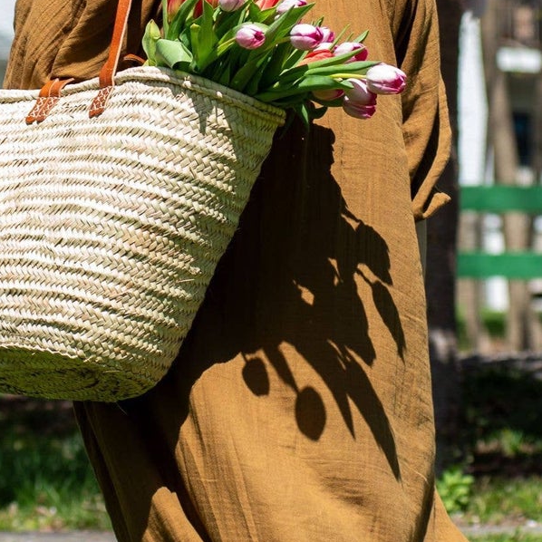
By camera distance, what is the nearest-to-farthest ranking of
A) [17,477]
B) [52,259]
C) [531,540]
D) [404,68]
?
[52,259] < [404,68] < [531,540] < [17,477]

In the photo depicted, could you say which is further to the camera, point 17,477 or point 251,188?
point 17,477

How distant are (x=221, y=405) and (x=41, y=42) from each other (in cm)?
66

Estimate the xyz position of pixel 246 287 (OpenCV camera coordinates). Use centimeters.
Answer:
(-4, 3, 285)

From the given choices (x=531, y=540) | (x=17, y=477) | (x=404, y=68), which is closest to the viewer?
(x=404, y=68)

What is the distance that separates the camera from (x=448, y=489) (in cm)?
692

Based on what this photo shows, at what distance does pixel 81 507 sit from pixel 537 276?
6712mm

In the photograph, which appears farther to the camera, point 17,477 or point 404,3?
point 17,477

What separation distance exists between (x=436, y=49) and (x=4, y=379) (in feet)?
3.29

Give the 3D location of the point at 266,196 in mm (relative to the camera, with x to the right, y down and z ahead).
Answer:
(-9, -124, 2880)

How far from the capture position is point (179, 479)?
2834mm

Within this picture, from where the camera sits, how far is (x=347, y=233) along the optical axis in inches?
113

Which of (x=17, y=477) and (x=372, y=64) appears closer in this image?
(x=372, y=64)

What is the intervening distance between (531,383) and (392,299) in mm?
6995

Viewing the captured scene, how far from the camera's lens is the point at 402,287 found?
295 centimetres

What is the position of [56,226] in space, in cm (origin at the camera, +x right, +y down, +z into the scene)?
(-33, -7, 262)

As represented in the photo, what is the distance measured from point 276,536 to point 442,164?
78 cm

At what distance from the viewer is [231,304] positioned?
9.31ft

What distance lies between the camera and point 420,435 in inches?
116

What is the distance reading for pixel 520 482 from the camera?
7.44 meters

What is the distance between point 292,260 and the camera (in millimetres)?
2847

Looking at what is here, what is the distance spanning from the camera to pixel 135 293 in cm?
262

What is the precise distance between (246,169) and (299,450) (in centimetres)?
46
